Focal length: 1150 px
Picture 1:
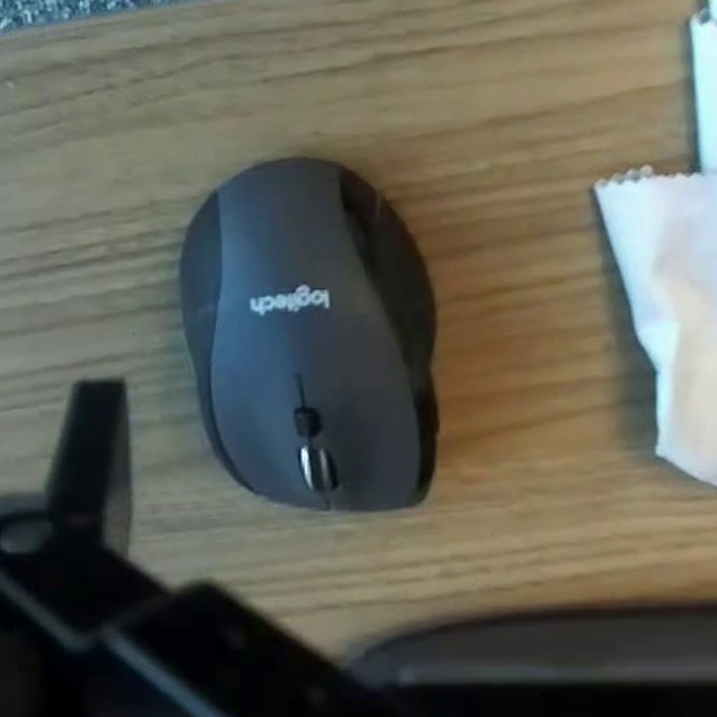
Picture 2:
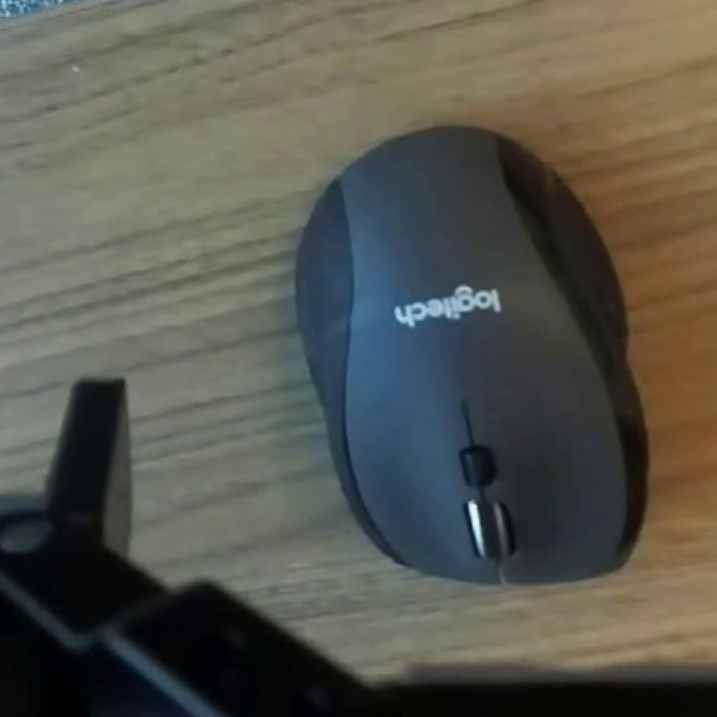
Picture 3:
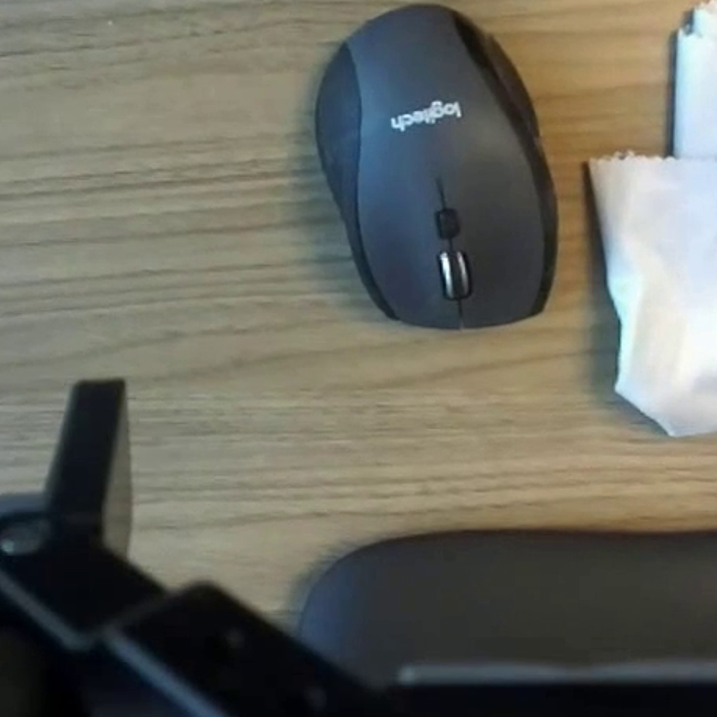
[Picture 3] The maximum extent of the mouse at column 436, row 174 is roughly 103 millimetres.
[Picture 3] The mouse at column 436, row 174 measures 63 millimetres across.
